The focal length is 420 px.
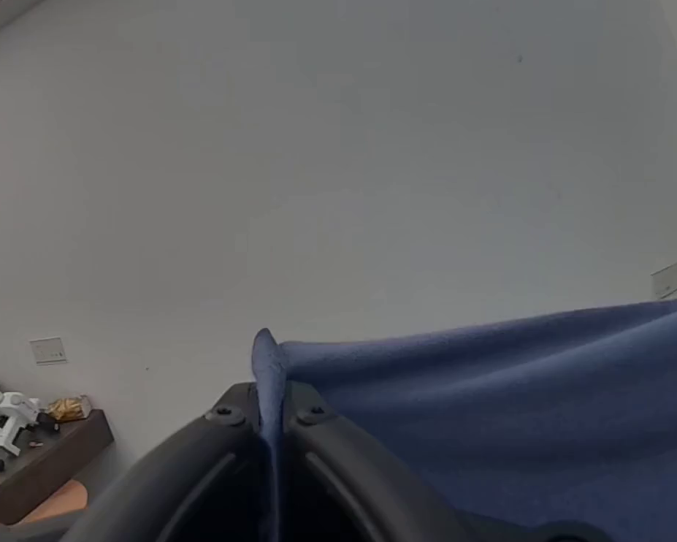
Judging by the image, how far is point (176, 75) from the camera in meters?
1.107

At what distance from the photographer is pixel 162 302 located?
1.227 m

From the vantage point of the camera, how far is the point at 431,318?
1.180m

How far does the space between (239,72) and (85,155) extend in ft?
1.967

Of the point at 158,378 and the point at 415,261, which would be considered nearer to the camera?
the point at 415,261

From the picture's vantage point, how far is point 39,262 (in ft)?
4.084

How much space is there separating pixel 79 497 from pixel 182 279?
0.774 m

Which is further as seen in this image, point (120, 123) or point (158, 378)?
point (158, 378)

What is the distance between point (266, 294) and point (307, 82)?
62.8cm

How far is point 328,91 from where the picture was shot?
3.585ft

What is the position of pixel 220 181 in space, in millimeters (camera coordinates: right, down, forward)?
(-341, -259, 1153)

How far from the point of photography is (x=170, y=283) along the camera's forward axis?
47.84 inches

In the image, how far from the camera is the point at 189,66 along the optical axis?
1.100 meters

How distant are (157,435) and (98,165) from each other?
3.175 ft

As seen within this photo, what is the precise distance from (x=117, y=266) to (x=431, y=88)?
43.98 inches

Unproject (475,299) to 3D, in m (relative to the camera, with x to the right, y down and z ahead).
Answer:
(0.392, 0.087, 1.163)

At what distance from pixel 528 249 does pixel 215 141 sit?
96.7cm

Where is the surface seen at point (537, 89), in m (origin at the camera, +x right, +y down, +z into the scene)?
(0.601, -0.499, 1.054)

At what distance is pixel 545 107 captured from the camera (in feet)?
3.482

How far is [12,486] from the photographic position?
33.03 inches
